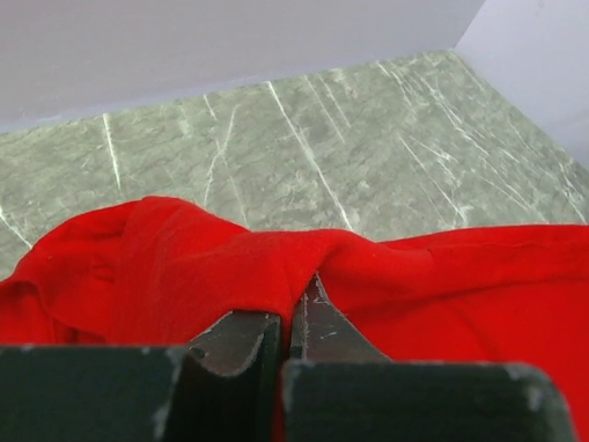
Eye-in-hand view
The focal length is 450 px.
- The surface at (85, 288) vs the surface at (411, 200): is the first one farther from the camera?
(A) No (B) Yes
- (A) No
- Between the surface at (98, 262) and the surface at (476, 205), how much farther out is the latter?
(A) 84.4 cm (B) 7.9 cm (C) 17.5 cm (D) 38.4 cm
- (C) 17.5 cm
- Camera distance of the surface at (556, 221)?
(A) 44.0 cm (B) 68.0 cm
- (A) 44.0 cm
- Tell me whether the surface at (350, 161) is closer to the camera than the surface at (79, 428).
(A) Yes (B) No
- (B) No
